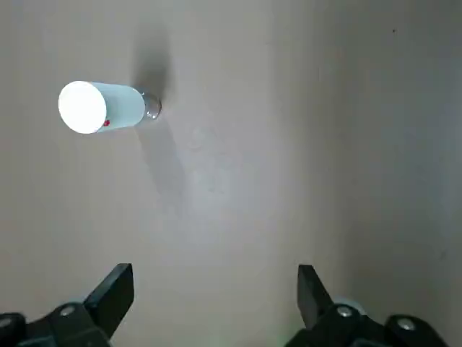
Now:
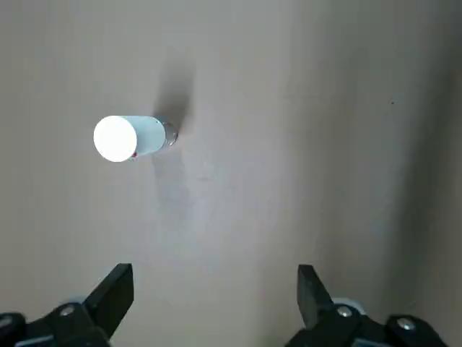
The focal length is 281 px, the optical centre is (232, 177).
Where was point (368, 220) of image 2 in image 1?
[380, 171]
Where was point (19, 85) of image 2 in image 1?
out of view
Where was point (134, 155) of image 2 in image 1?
[106, 124]
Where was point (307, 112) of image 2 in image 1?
[297, 59]
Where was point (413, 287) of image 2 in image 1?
[437, 238]
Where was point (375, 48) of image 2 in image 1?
out of view
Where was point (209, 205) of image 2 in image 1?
[206, 178]
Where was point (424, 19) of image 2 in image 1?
out of view
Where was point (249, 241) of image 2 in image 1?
[253, 211]
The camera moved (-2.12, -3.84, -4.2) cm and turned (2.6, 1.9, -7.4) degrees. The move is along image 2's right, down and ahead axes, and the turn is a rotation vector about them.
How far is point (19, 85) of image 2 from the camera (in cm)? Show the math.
Match in image 1: out of view, so can't triangulate
Depth ≈ 54.1 cm
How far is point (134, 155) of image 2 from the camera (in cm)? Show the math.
Match in image 1: (106, 124)
Lens distortion: small
Corrected for the turn = (106, 124) rotated by (-2.6, -1.9, 7.4) degrees = (103, 120)
Parallax in y = 120 − 155 = -35 px
Pixels from centre = 120 − 177 = -57 px
Depth = (focal length × move down − pixels from centre × move ahead) ÷ parallax = (281 × (-3.84) − (-57) × (-4.2)) ÷ (-35) = (-1079.04 − 239.4) ÷ (-35) = -1318.44 ÷ (-35) = 37.7 cm
